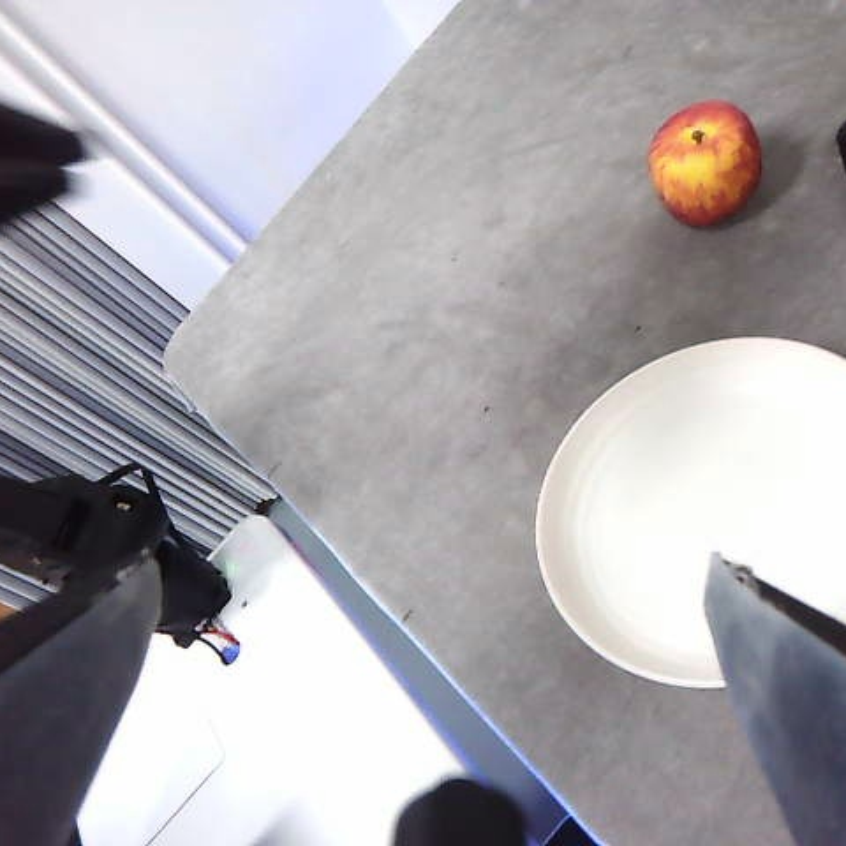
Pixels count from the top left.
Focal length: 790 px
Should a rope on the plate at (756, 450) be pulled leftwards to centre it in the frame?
yes
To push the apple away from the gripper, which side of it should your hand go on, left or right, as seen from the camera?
left
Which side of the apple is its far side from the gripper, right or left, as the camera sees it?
right
